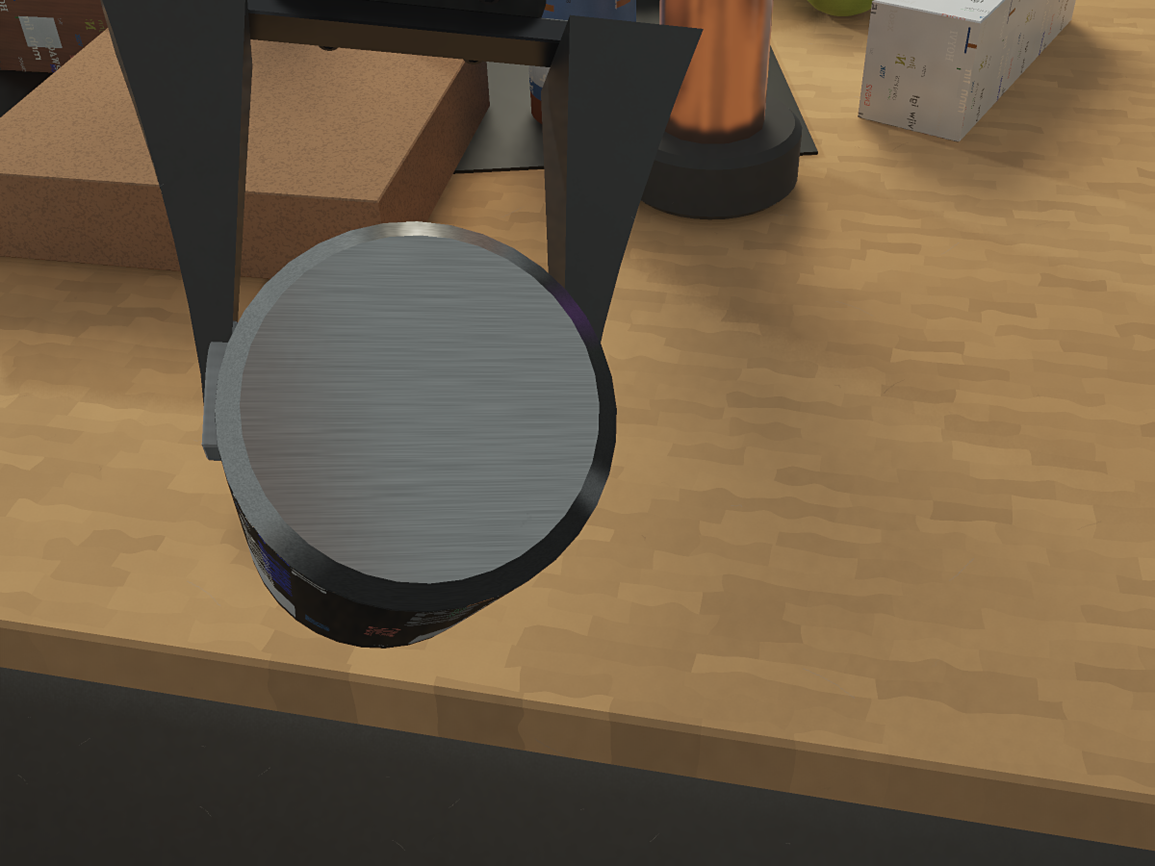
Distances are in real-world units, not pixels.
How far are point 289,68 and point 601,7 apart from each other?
17.7cm

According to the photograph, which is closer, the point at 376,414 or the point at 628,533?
the point at 376,414

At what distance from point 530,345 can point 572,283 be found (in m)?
0.063

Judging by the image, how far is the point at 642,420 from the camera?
535mm

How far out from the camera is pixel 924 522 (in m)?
0.483

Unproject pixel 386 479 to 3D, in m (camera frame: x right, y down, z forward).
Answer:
(-0.030, 0.007, 0.199)

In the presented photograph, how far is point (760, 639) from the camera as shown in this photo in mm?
440

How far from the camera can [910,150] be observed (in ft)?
2.346

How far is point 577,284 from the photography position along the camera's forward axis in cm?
26.9

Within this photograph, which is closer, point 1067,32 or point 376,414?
point 376,414

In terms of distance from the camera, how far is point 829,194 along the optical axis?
679 mm

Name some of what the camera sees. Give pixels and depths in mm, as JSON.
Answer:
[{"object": "can", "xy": [411, 429], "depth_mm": 202}]

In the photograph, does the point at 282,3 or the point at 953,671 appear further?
the point at 953,671

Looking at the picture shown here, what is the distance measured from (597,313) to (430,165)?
413mm

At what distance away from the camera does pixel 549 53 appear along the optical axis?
28.9 centimetres

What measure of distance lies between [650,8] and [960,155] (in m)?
0.278

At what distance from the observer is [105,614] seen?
1.500 ft

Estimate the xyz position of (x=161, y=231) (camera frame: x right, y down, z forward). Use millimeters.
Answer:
(-204, -99, 617)
